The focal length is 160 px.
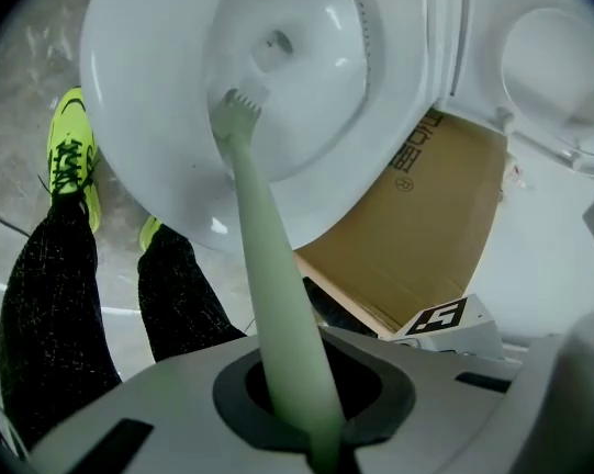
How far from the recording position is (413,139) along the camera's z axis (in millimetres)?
300

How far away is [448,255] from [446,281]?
0.046 metres

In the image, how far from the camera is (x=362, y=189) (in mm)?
251

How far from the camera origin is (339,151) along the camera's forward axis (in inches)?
9.95

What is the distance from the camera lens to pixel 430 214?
0.247 m

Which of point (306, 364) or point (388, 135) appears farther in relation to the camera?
point (388, 135)

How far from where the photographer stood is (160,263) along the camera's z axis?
0.948 feet

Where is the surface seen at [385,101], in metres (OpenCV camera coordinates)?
(0.167, -0.267, 0.245)

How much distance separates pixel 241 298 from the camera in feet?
3.109

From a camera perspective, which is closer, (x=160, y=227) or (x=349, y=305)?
(x=349, y=305)

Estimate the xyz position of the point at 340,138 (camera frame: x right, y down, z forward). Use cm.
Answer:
(7.6, -17.6, 26.5)

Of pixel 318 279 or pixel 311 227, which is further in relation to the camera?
pixel 318 279

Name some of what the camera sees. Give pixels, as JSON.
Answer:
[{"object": "bristles", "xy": [238, 104]}, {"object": "handle", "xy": [271, 290]}, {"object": "bowl", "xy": [156, 125]}]

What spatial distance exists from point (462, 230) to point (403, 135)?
0.209 metres

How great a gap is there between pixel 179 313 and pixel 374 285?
331 mm

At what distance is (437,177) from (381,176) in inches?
4.68

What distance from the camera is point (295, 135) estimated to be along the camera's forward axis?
27.2cm

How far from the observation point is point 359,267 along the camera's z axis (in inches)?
10.80
